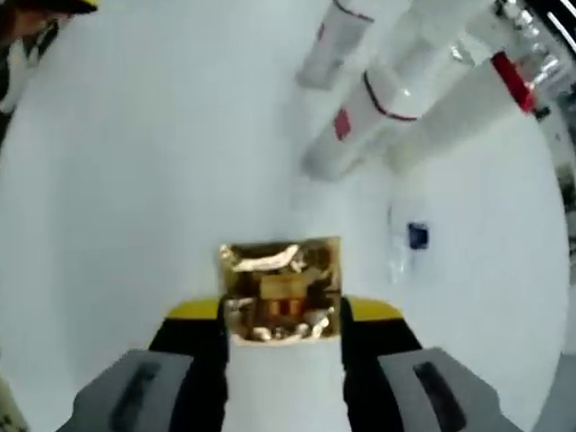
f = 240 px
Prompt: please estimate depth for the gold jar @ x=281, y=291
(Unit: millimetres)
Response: 135 millimetres

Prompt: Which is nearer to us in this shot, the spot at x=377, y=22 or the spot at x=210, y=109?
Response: the spot at x=210, y=109

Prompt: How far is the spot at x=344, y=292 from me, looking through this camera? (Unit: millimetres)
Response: 166 millimetres

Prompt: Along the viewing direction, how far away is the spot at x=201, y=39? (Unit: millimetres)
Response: 180 millimetres

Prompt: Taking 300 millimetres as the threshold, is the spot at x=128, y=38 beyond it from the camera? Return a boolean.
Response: false

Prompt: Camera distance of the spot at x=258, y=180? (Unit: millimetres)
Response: 167 millimetres

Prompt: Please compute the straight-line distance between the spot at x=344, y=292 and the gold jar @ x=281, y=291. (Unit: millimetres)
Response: 56 millimetres

